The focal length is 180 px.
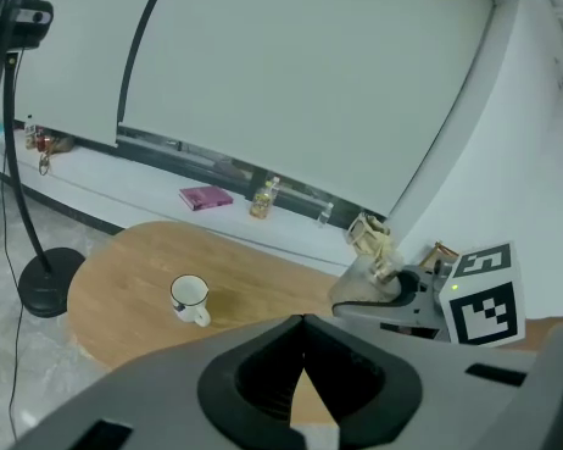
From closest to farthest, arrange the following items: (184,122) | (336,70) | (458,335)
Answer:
(458,335) < (336,70) < (184,122)

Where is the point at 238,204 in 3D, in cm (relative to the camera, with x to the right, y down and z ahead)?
(-24.8, -11.8, 104.4)

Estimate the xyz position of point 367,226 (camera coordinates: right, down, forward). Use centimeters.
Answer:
(51.2, 0.6, 102.7)

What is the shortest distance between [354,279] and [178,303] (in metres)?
0.33

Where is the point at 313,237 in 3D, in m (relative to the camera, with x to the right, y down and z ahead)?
(0.188, 0.071, 1.061)

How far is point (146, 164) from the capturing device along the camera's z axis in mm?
1024

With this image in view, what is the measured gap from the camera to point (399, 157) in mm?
936

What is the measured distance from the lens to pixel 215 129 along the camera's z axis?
2.790 ft

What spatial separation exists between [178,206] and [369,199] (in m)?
1.09

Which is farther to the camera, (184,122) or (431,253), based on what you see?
(431,253)

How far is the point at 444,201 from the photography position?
0.86 metres

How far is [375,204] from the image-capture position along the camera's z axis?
43.24 inches

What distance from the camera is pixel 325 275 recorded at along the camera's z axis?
0.69 m

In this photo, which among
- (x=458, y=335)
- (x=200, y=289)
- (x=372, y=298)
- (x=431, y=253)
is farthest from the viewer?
(x=431, y=253)

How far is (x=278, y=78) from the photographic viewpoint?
0.73 m

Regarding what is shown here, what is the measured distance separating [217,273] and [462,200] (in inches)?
55.62

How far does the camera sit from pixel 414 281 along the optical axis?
0.18 metres

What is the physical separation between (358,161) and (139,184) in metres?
1.21

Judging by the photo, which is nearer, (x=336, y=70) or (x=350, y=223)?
(x=336, y=70)

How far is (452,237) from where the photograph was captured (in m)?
1.01

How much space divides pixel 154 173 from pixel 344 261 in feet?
4.15

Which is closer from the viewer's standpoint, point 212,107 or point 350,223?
point 212,107

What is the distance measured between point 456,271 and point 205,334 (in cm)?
46.8
